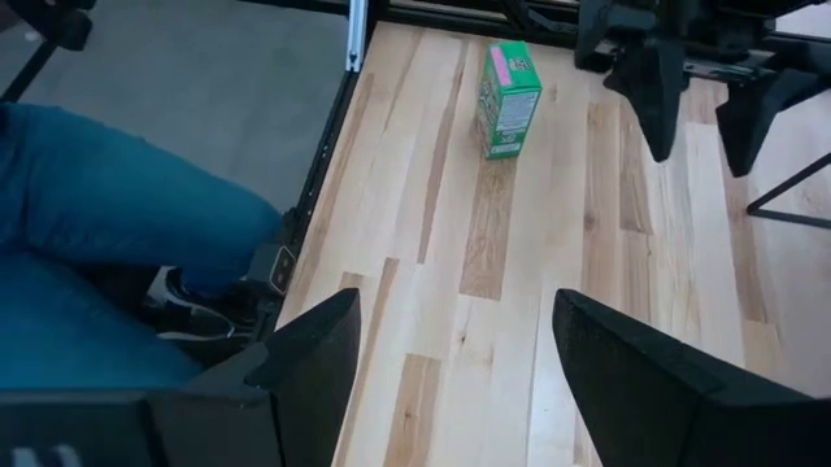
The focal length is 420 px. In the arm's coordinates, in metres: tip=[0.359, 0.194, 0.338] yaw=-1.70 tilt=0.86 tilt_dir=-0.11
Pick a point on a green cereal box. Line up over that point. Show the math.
Green cereal box: pixel (509, 86)
Spot straight below the gripper: (438, 423)
Gap right in the image ≈ 0.078 m
Gap up in the image ≈ 0.309 m
Image right, in the arm's axes = (cos(yaw), sin(yaw)) = (cos(-1.70), sin(-1.70)) = (-0.129, -0.992)
Image up, in the arm's axes = (-sin(yaw), cos(yaw)) = (0.992, -0.129)
Move = gap right · image right + gap up · image up = 0.078 · (-0.129, -0.992) + 0.309 · (0.992, -0.129) = (0.296, -0.117) m
Goal = tip + move = (0.359, 0.194) + (0.296, -0.117) = (0.655, 0.077) m
Distance to move = √(0.296² + (-0.117)²) = 0.318 m
Lined up before moving (within 0.02 m)? 0.318 ≥ 0.02, so no
